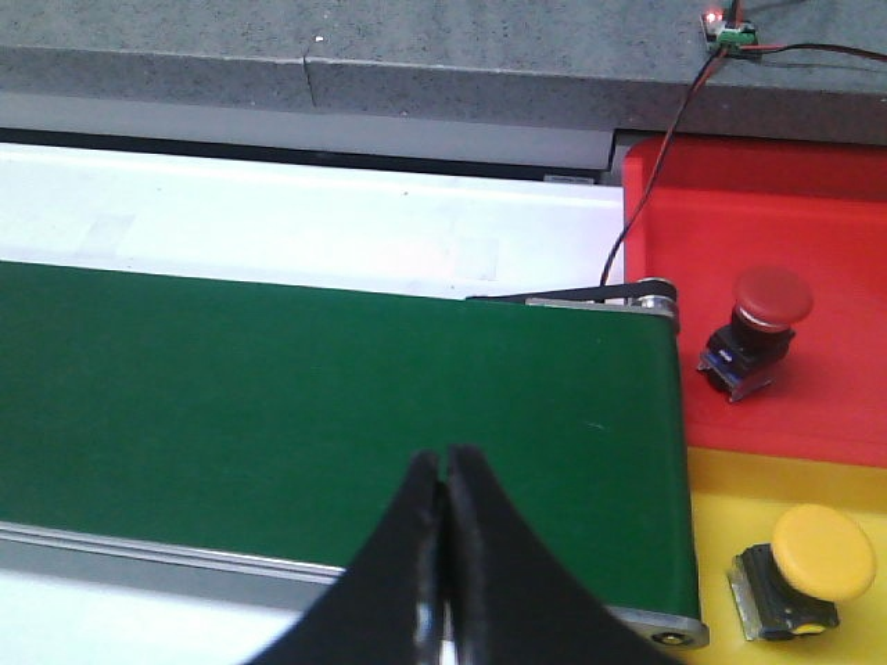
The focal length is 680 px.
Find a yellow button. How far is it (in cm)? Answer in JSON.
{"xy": [811, 565], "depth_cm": 26.2}
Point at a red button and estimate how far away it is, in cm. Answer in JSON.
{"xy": [761, 316], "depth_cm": 34.0}
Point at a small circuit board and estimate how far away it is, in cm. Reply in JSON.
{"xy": [731, 31], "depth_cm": 44.4}
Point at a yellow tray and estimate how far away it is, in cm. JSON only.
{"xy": [735, 485], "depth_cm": 35.2}
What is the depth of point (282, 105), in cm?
50.3
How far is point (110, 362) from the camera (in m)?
0.348
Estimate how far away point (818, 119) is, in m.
0.440
